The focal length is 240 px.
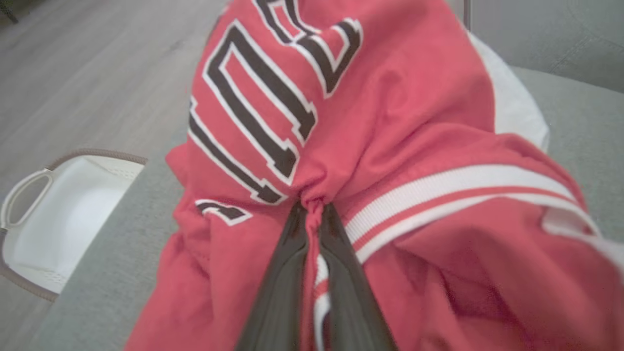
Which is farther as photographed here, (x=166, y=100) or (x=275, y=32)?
(x=166, y=100)

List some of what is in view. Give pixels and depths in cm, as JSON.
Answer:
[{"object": "handle", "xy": [46, 175], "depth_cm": 43.5}, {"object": "red garment", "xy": [392, 122], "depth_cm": 9.3}]

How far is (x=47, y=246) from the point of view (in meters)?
0.416

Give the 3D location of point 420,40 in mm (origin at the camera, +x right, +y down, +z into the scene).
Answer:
(46, -57, 103)

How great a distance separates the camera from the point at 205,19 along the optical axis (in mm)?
974

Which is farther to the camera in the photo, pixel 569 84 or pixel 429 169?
pixel 569 84

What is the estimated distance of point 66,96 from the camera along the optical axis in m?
0.808

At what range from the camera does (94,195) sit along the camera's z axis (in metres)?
0.486

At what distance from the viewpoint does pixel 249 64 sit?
0.278 ft

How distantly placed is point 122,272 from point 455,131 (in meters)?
0.189

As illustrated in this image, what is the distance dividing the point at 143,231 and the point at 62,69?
3.912 feet

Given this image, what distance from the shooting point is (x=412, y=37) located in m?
0.103

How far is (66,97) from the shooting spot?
31.64 inches

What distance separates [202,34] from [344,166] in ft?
3.563

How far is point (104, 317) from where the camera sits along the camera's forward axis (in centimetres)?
12.6

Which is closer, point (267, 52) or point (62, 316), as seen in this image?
point (267, 52)

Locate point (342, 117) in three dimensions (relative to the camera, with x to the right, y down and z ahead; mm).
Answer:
(12, -22, 92)

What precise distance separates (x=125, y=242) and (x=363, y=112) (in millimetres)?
162
